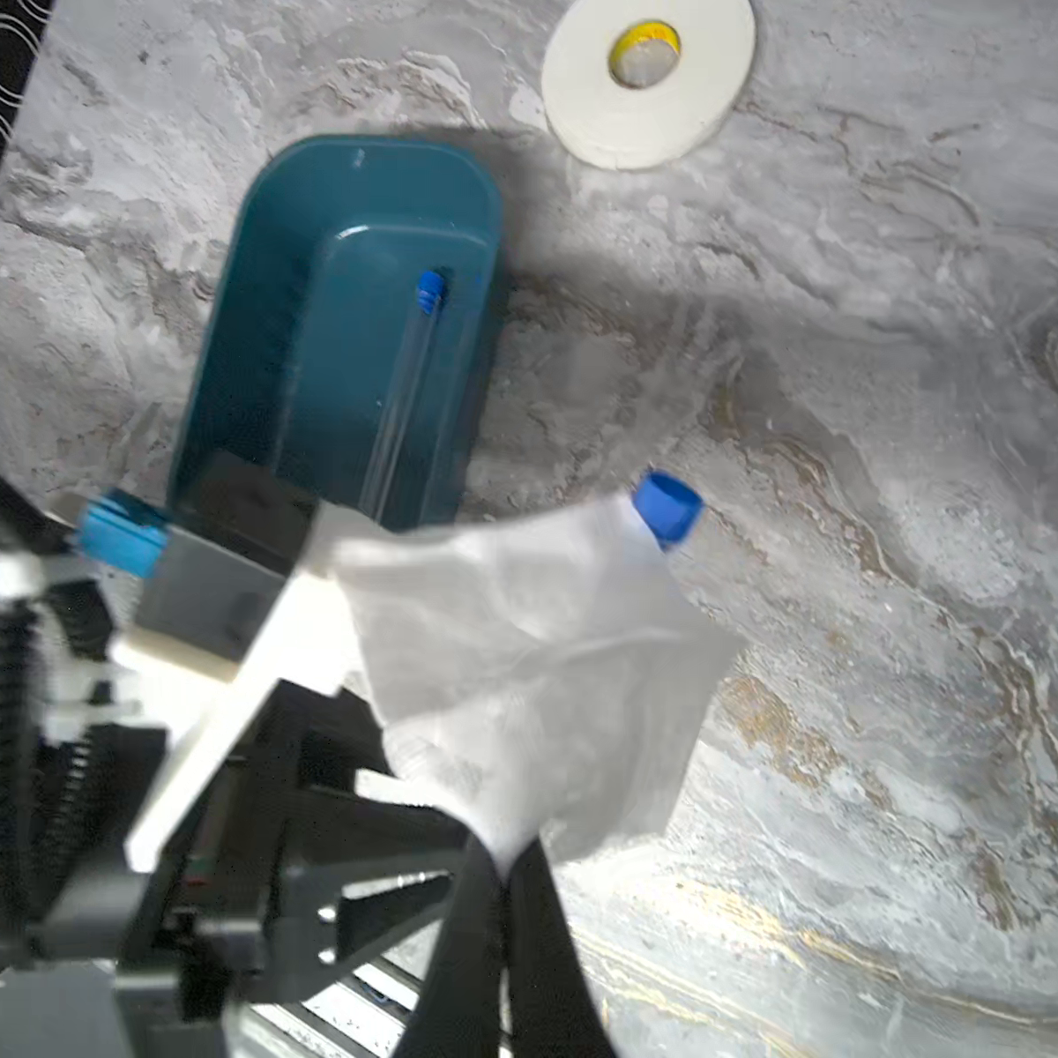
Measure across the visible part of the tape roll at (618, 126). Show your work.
True span ≈ 11.8 cm
Edge pixels: (541, 84), (742, 84)
Apparent span = 742 − 541 = 201 px
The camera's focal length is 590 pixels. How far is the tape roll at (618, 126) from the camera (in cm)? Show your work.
Depth = focal length × true span ÷ apparent span = 590 × 11.8 ÷ 201 = 34.6 cm
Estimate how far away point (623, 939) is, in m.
0.305
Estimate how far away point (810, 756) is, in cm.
29.2
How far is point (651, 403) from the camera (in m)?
0.333
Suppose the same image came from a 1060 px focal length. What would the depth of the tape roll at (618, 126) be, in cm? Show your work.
Depth = focal length × true span ÷ apparent span = 1060 × 11.8 ÷ 201 = 62.2 cm
